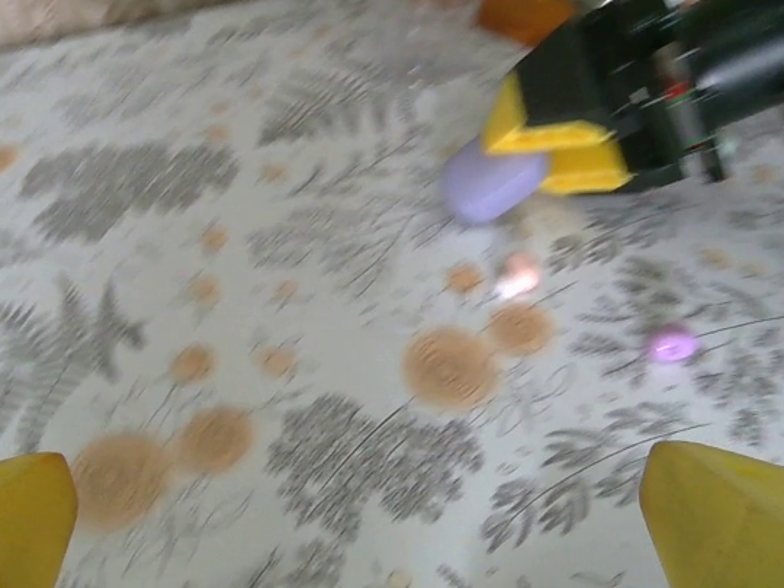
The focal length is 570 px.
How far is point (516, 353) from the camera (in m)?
0.26
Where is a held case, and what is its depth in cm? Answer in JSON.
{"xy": [494, 182], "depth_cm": 29.2}
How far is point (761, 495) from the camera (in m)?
0.07
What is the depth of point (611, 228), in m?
0.31
